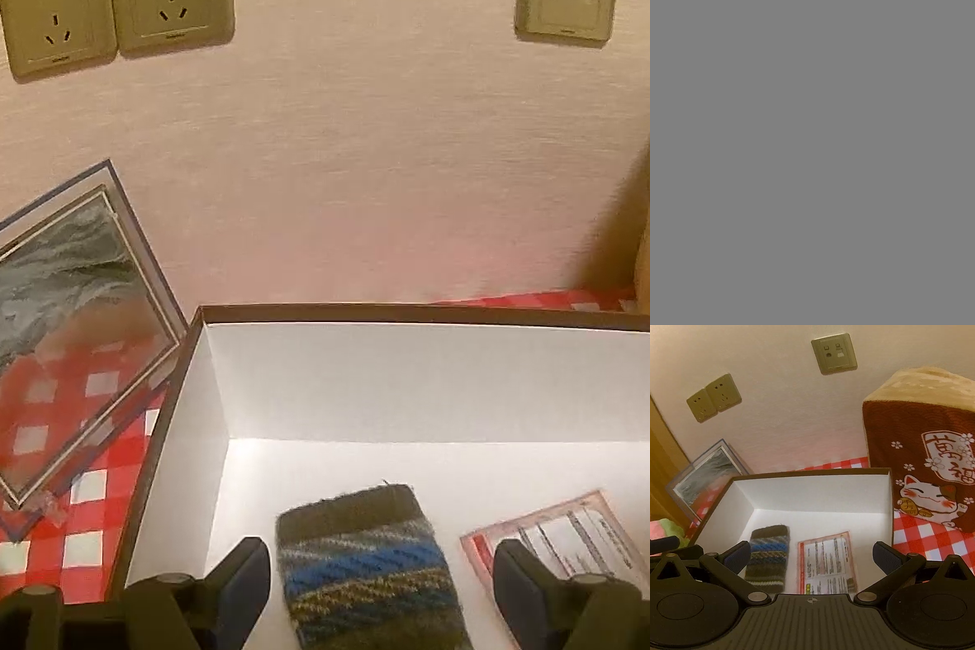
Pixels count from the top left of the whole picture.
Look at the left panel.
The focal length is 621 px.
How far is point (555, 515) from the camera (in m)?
0.396
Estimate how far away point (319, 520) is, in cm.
36.6
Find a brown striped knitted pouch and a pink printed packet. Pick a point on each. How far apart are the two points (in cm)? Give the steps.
Brown striped knitted pouch: pixel (383, 604), depth ≈ 32.9 cm
Pink printed packet: pixel (567, 550), depth ≈ 37.5 cm
Difference across the image ≈ 11.9 cm
Depth difference = 37.5 - 32.9 = 4.6 cm
Straight-line distance = √(difference across the image² + depth difference²) = √(11.9² + 4.6²) = 12.8 cm
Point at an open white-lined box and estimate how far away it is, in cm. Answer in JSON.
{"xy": [452, 389], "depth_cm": 40.3}
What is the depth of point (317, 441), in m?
0.437
